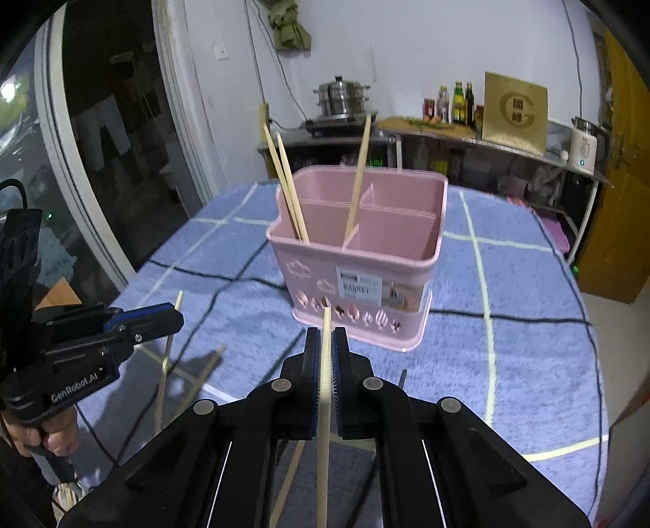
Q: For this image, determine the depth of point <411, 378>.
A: 8.0 inches
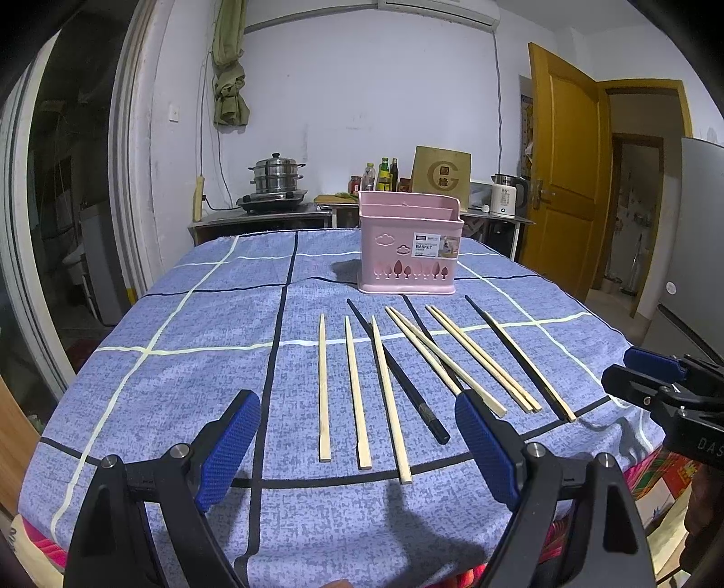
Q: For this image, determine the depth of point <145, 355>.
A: 9.6 inches
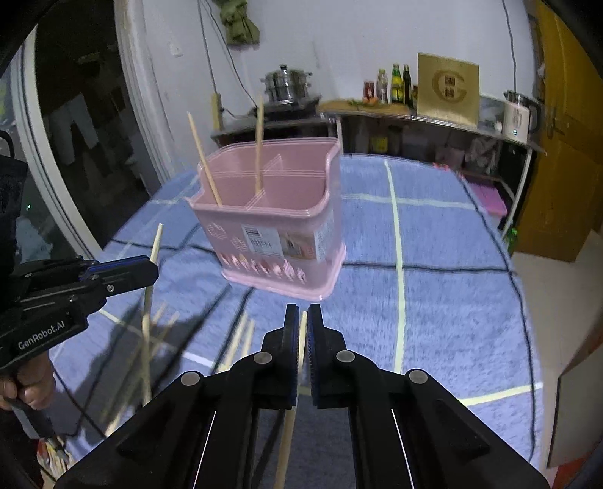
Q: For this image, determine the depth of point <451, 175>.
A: 16.3 inches
